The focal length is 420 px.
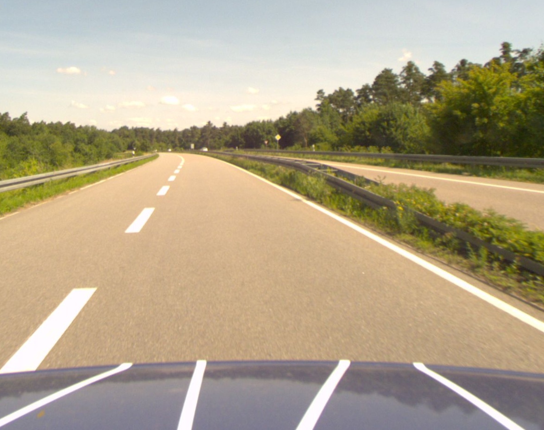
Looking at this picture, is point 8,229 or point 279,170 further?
point 279,170

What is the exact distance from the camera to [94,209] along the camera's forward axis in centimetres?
1133

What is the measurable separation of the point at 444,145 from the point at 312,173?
15.2 m

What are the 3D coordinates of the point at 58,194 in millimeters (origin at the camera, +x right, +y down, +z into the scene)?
(-7500, -659, 13789)

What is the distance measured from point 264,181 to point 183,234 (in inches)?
415

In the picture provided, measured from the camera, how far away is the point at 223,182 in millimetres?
18159

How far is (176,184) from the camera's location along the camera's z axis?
17.6 meters

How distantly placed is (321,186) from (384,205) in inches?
117

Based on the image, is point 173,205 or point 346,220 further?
point 173,205

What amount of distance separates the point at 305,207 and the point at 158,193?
6.07 m

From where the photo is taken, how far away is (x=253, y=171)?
23504mm

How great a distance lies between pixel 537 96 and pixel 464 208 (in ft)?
40.0

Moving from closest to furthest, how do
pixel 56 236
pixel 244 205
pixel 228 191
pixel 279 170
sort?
pixel 56 236, pixel 244 205, pixel 228 191, pixel 279 170

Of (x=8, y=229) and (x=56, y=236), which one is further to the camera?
(x=8, y=229)

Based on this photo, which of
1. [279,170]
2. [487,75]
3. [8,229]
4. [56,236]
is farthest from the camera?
[487,75]

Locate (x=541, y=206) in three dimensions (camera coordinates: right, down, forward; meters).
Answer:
(5.87, -0.28, 10.73)

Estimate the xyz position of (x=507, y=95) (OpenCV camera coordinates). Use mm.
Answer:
(11248, -5991, 22357)

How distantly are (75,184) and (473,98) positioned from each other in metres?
20.0

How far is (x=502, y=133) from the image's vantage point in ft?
70.4

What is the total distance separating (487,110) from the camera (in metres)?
21.6

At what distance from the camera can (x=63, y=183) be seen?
1631 cm

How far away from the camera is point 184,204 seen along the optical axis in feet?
39.5

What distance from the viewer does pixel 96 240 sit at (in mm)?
7586
